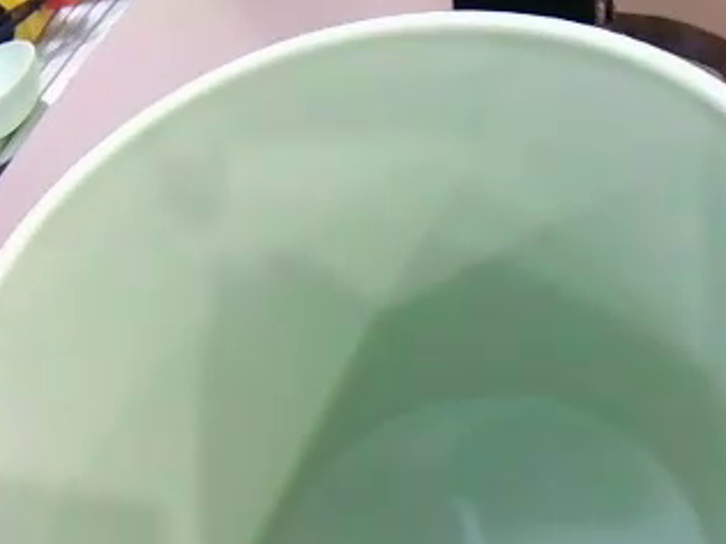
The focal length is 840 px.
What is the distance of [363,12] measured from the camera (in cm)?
41.1

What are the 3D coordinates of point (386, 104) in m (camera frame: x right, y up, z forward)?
(0.003, 0.023, 0.114)

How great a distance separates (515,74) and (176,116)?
4.5 centimetres

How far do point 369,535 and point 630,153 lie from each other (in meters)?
0.09

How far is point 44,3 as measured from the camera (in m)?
0.79

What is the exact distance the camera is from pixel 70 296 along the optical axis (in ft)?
0.35

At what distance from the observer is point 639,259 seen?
0.368ft

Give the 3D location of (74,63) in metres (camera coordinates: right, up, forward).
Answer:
(-0.282, 0.202, 0.766)

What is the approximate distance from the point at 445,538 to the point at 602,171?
0.274 feet

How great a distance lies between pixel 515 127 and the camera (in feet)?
0.37

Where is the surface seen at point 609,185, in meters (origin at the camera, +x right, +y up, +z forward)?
(0.033, 0.012, 0.109)

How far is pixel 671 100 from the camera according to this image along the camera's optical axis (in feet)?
0.32

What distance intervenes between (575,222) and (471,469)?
56mm

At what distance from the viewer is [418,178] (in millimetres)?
118

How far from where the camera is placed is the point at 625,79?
100mm

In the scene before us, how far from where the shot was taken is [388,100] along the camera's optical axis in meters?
0.11
